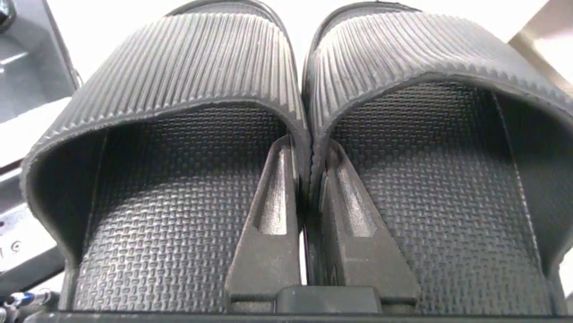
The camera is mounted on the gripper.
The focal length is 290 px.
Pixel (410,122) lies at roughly 6.6 inches from the camera.
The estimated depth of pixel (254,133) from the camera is 6.1 inches.
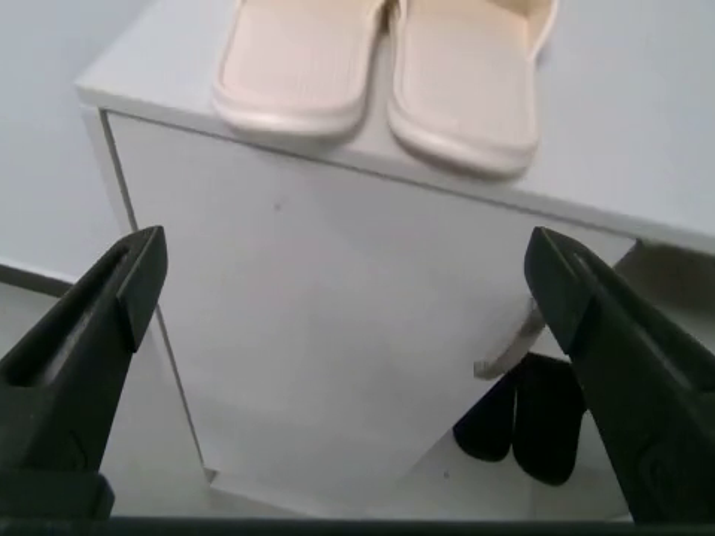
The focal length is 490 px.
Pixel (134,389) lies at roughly 30.7 inches from the camera.
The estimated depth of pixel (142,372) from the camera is 31.6 inches.
